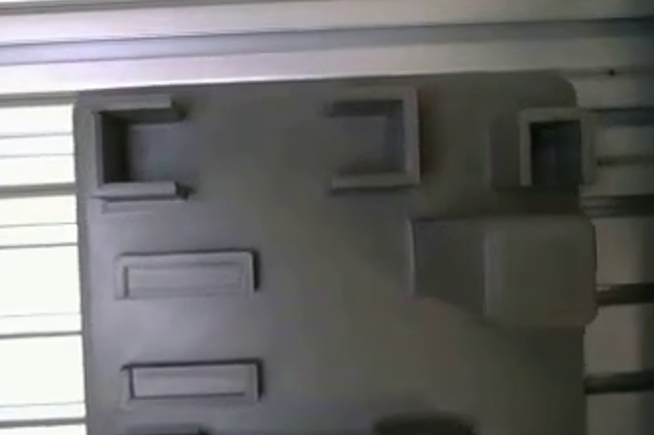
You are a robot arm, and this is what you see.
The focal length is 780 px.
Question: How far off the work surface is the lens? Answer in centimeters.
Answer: 34.0

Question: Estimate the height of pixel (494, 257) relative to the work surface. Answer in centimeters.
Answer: 14.1

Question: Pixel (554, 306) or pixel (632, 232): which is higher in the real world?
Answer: pixel (554, 306)

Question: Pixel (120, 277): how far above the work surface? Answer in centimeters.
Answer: 1.6

